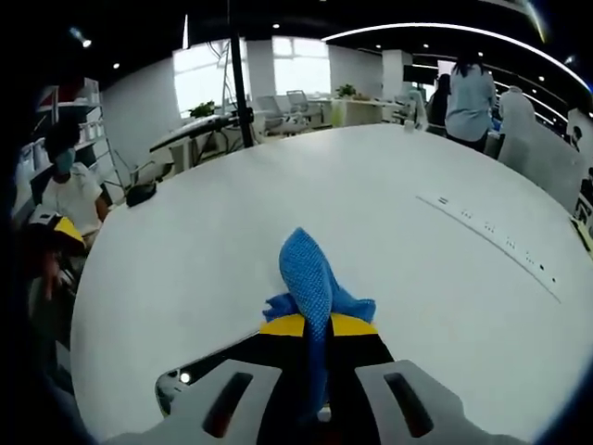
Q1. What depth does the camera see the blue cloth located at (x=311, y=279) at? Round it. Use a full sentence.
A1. The camera sees the blue cloth located at (x=311, y=279) at a depth of 11 centimeters.

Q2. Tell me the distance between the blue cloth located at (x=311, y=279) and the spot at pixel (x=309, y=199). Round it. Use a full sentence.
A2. In the real scene, the blue cloth located at (x=311, y=279) and the spot at pixel (x=309, y=199) are separated by 17 centimeters, point to point.

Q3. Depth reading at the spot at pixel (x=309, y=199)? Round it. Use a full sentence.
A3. Looking through the camera, the spot at pixel (x=309, y=199) is about 26 centimeters away.

